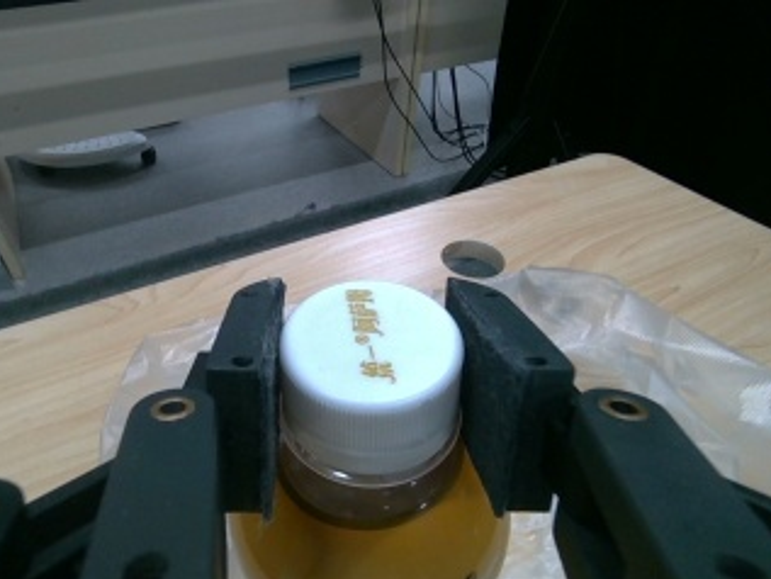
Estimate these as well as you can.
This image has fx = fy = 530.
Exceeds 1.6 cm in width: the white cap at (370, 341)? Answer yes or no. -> yes
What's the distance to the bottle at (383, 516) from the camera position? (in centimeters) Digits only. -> 8.5
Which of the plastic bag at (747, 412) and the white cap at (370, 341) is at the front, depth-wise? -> white cap
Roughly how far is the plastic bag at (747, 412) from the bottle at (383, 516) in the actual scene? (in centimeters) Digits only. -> 23.0
